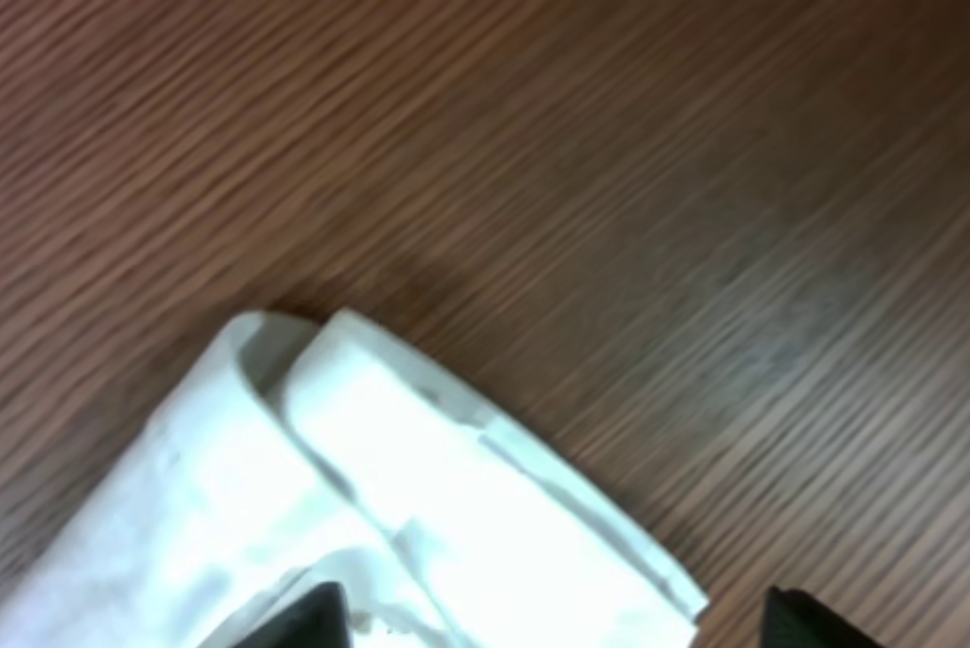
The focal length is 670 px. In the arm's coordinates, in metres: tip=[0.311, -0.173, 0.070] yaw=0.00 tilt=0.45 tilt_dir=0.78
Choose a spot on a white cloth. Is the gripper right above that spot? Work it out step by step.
White cloth: at (321, 464)
Where the gripper would land: (471, 473)
Error right in the picture: about -0.035 m
Error up in the picture: about 0.007 m
Picture right, in the arm's axes = (cos(yaw), sin(yaw)) = (cos(0.00), sin(0.00)) = (1.000, 0.000)
Picture up, in the arm's axes = (-sin(yaw), cos(yaw)) = (0.000, 1.000)
Move = error right * picture right + error up * picture up = -0.035 * (1.000, 0.000) + 0.007 * (0.000, 1.000) = (-0.035, 0.007) m
Target = tip + move = (0.311, -0.173) + (-0.035, 0.007) = (0.276, -0.166) m
Length of the move = sqrt((-0.035)^2 + 0.007^2) = 0.036 m
Lined up (within 0.02 m)? 0.036 >= 0.02, so no
